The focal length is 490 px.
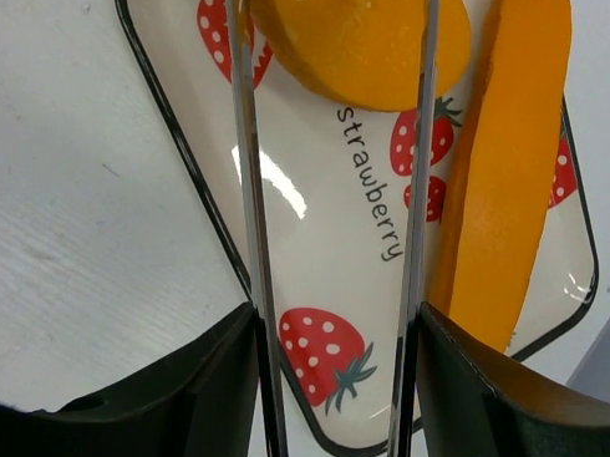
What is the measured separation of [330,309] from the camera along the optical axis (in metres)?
0.327

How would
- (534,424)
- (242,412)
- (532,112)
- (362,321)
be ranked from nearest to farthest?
(534,424)
(242,412)
(532,112)
(362,321)

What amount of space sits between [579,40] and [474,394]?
0.376 m

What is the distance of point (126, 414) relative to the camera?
0.219ft

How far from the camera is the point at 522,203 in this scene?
30.4 cm

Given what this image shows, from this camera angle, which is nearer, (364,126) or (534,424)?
(534,424)

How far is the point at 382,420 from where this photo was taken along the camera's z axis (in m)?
0.349

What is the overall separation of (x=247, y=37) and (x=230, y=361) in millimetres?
220

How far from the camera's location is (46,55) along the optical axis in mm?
258

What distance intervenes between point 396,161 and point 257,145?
0.095 m

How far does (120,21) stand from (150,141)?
0.063 meters

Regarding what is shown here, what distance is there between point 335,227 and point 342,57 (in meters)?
0.114

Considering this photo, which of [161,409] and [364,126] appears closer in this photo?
[161,409]

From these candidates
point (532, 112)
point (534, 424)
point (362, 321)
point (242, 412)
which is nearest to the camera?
point (534, 424)

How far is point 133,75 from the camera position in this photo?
0.891ft

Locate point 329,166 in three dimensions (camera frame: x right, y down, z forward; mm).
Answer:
(16, -39, 312)

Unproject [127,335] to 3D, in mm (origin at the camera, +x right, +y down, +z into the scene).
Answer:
(-103, 63, 291)

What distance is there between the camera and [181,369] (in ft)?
0.307

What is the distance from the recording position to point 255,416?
1.061ft

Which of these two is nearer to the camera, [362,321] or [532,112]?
[532,112]

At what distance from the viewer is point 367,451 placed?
34.3 centimetres

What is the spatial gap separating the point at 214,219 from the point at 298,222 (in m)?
0.055

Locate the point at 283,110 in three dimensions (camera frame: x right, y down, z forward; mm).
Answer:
(-13, -71, 297)
